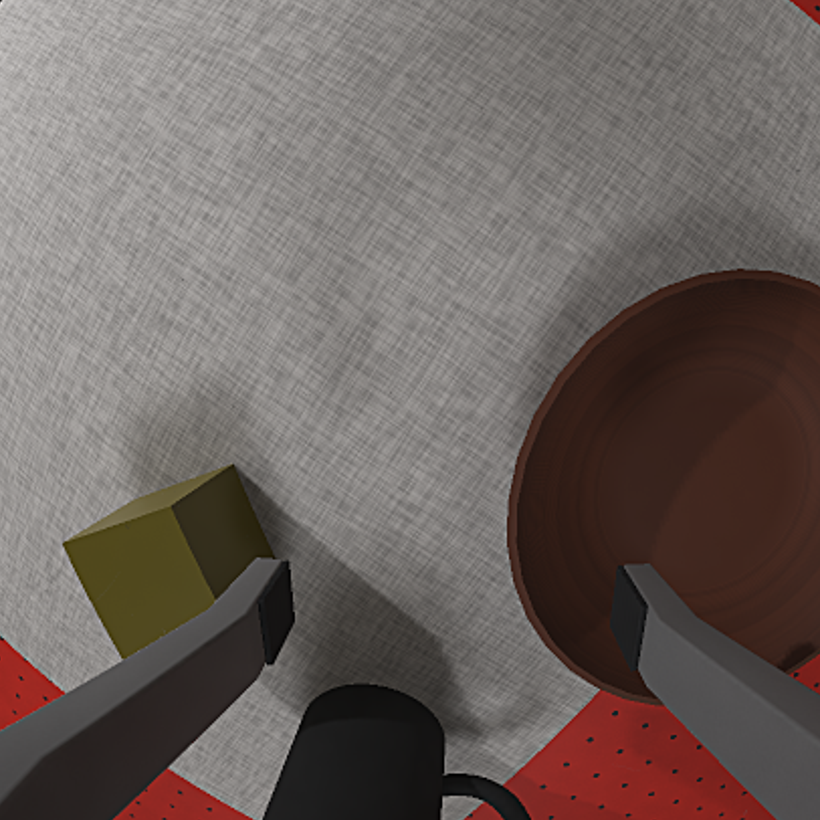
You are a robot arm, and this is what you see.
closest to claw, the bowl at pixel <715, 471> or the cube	The cube
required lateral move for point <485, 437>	Right
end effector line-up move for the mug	Left by 2.8 centimetres, down by 8.4 centimetres
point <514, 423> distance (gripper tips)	8.1 centimetres
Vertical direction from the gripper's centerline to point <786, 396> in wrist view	Up
